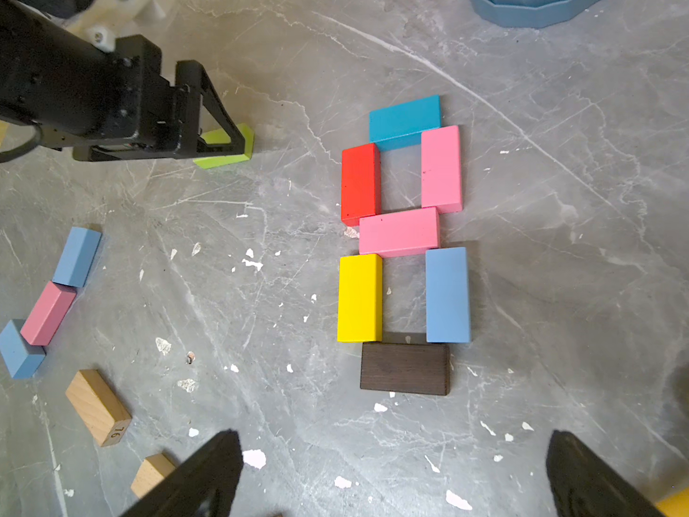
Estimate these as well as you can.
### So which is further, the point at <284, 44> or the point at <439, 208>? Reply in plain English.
Out of the point at <284, 44> and the point at <439, 208>, the one further from the camera is the point at <284, 44>.

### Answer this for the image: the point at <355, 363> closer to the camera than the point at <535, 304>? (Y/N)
N

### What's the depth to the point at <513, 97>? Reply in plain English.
Judging by eye, the point at <513, 97> is 24 cm from the camera.

